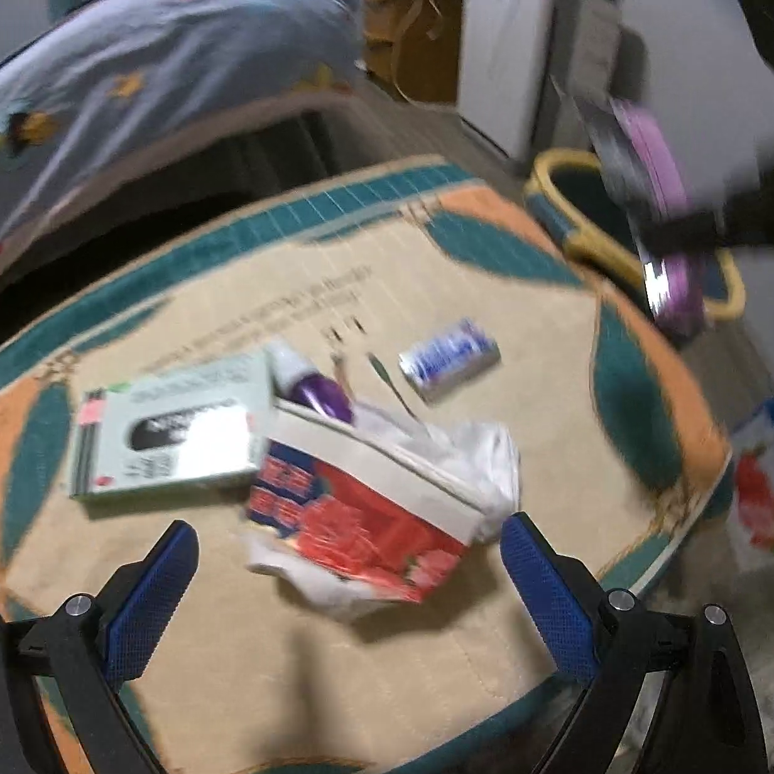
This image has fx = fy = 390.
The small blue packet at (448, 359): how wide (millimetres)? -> That'd be about 30 mm.
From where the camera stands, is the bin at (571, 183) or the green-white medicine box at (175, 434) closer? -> The nearer one is the green-white medicine box.
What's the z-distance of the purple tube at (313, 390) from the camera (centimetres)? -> Somewhere near 19.1 cm.
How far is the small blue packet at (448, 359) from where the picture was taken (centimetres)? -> 20.9 cm, roughly.
